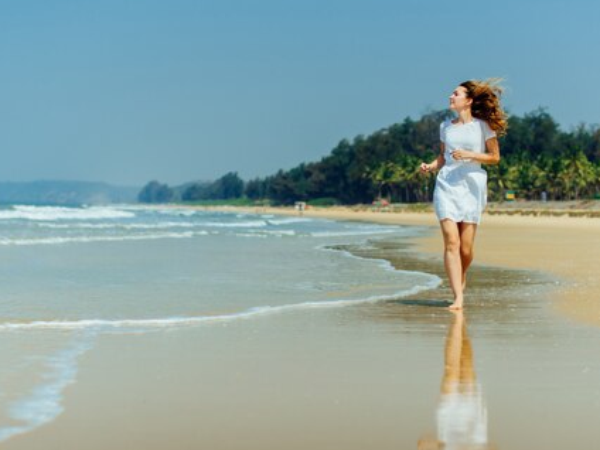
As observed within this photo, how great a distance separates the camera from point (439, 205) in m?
8.30

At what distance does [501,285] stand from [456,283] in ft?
10.4

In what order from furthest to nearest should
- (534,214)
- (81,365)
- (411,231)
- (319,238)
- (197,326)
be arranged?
1. (534,214)
2. (411,231)
3. (319,238)
4. (197,326)
5. (81,365)

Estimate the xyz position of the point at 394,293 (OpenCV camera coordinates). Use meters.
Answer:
(1.03, 0.75, 10.15)

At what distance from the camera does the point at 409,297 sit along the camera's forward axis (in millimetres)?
9643

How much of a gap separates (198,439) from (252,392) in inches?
38.1

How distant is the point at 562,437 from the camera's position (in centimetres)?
369

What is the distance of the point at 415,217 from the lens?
77228 millimetres

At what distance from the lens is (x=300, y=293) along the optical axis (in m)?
10.1

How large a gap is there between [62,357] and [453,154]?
385cm

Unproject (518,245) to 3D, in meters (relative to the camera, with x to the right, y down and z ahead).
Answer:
(5.22, 0.49, 22.04)

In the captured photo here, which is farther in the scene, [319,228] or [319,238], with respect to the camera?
[319,228]

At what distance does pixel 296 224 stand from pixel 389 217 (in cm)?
2581

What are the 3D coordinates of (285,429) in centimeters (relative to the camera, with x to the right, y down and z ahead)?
(-6, 86, 388)

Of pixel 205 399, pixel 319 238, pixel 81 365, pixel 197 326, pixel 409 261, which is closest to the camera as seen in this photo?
pixel 205 399

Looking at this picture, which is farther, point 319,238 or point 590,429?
point 319,238

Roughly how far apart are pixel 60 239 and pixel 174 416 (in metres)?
21.9

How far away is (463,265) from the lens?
862 centimetres

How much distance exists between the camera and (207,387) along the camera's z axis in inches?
190

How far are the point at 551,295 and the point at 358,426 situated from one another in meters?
6.43

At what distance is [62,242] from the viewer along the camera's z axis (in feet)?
77.2

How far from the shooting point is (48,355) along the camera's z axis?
229 inches

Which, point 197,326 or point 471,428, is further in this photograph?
point 197,326
